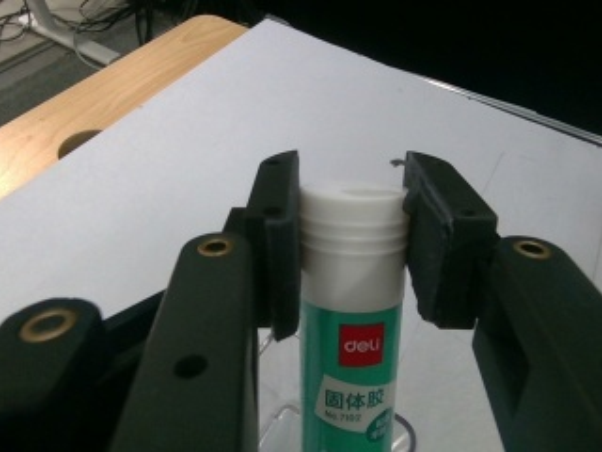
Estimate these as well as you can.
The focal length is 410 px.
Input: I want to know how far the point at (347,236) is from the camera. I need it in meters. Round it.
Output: 0.09 m from the camera.
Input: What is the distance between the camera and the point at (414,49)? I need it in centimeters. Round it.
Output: Maybe 74 cm.
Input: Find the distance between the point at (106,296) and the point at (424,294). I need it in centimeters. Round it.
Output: Around 23 cm, point to point.
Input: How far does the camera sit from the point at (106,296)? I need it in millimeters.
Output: 265 mm or so.
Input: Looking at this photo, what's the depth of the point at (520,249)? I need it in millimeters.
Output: The point at (520,249) sits about 75 mm away.
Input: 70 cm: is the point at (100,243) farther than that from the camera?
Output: No
